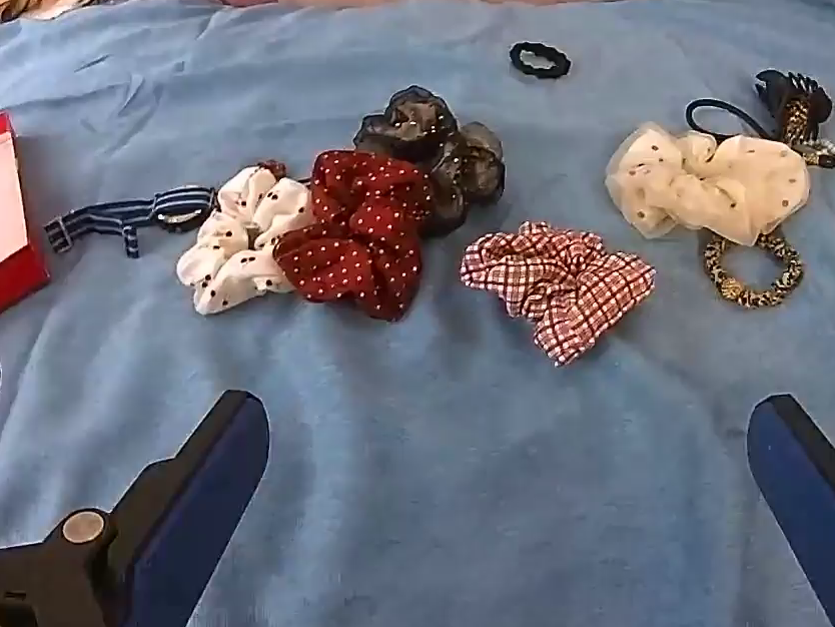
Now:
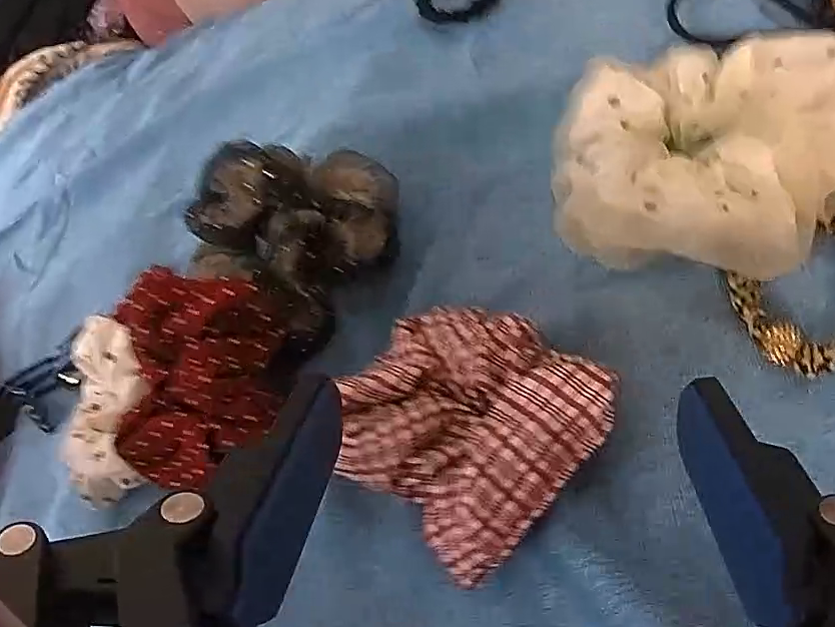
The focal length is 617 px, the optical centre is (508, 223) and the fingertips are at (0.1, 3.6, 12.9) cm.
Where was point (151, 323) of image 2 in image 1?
[343, 174]
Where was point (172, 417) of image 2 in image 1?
[339, 241]
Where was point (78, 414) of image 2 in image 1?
[208, 237]
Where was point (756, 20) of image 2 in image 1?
[739, 130]
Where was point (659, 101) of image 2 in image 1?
[679, 155]
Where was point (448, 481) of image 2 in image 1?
[557, 300]
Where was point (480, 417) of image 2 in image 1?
[575, 274]
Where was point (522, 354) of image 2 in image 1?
[602, 247]
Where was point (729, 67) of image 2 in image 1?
[724, 147]
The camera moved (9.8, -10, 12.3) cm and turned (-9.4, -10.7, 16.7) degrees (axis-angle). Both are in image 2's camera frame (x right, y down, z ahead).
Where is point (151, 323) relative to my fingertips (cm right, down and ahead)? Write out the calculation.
In image 1: (343, 174)
Lens distortion: too large to triangulate
Estimated depth ~ 21.1 cm
Right of the camera ~ -14.0 cm
Down from the camera ~ 3.9 cm
Offset = (right, down, depth) - fingertips = (-14.0, 3.9, 21.1) - (0.1, 3.6, 12.9) = (-14.1, 0.3, 8.2) cm
Is that point where the fingertips would close? no
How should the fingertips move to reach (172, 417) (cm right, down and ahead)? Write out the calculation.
In image 1: (339, 241)
Lens distortion: too large to triangulate
Estimated depth ~ 20.3 cm
Right of the camera ~ -12.9 cm
Down from the camera ~ 7.4 cm
Offset = (right, down, depth) - fingertips = (-12.9, 7.4, 20.3) - (0.1, 3.6, 12.9) = (-13.0, 3.8, 7.4) cm
Is that point where the fingertips would close? no
